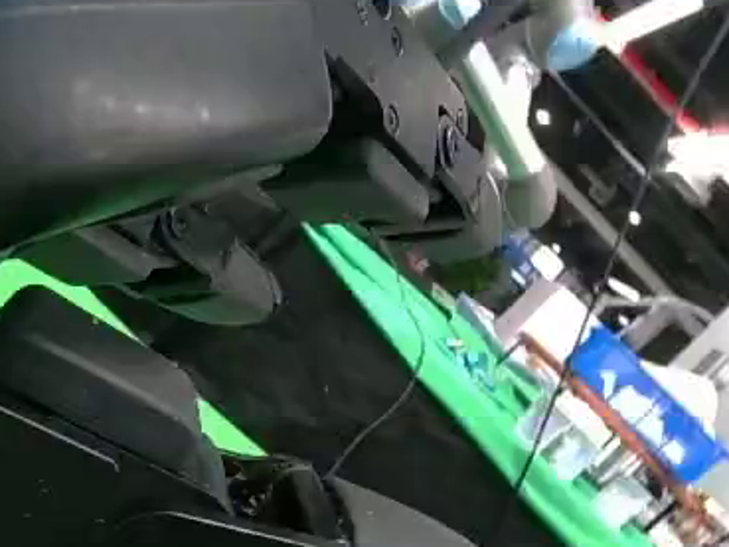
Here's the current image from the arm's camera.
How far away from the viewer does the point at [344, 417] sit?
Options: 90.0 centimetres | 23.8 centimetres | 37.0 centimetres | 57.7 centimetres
90.0 centimetres
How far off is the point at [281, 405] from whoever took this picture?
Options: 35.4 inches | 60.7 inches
35.4 inches
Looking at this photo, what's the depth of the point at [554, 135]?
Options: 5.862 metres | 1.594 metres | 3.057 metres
5.862 metres
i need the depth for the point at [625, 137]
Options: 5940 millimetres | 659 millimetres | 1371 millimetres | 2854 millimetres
5940 millimetres
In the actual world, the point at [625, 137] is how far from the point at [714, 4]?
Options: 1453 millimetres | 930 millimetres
1453 millimetres
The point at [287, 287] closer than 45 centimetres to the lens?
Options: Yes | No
No
